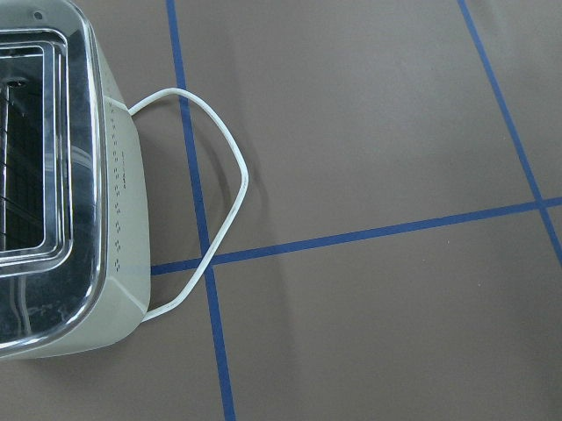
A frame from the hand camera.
| depth to the point at (435, 137) (mm) | 502 |
| the point at (36, 73) z distance from camera (mm) | 292 |
| proximity winner the point at (529, 310) vs the point at (112, 383) | point at (112, 383) |
| measured depth of the point at (266, 67) (mm) | 503 |
| camera-to-point at (105, 39) distance (mm) | 490 |
| distance from the point at (435, 137) to the point at (105, 39) (mm) | 418 |
| estimated depth of the point at (436, 167) (mm) | 490 |
